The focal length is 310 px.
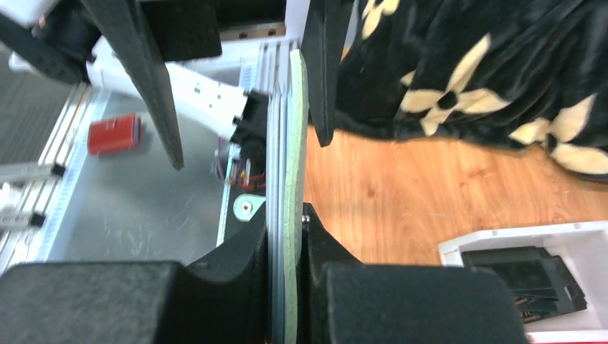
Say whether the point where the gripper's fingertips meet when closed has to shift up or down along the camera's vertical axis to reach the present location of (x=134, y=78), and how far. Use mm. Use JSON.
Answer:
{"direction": "up", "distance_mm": 65}

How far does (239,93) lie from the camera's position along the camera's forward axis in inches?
17.30

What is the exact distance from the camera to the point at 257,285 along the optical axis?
0.08 meters

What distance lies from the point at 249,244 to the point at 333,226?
1.342 feet

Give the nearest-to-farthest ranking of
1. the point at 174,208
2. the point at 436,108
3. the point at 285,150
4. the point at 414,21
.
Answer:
1. the point at 285,150
2. the point at 414,21
3. the point at 436,108
4. the point at 174,208

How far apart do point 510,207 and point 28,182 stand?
0.92 metres

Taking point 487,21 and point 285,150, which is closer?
point 285,150

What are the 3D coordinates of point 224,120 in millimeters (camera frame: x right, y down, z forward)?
(-105, -68, 424)

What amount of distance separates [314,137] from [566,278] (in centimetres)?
41.4

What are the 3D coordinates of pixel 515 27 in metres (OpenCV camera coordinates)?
(0.260, -0.173, 0.371)

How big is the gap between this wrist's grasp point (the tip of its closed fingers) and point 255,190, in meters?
0.40

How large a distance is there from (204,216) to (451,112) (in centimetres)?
43.8

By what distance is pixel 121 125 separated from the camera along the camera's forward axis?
0.64 meters

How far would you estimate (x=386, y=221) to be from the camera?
47.9 cm

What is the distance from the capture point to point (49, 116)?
2030 millimetres

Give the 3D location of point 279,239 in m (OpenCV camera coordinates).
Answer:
(-0.007, 0.022, 0.098)

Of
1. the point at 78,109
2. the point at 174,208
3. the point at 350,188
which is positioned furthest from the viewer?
the point at 78,109

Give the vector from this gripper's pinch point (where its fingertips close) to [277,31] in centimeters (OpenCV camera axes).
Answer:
(-1.1, -11.7, 6.7)

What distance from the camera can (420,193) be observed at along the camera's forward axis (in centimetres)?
48.8

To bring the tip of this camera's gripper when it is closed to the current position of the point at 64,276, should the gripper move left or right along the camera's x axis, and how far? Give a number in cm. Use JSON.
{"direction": "left", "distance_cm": 2.0}

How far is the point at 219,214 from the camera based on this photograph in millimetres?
536

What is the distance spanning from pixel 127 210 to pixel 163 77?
502mm

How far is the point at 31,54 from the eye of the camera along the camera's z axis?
0.35 m

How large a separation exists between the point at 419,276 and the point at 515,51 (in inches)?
17.89

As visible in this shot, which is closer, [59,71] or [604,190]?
[59,71]

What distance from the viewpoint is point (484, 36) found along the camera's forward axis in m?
0.39

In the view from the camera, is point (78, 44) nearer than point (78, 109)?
Yes
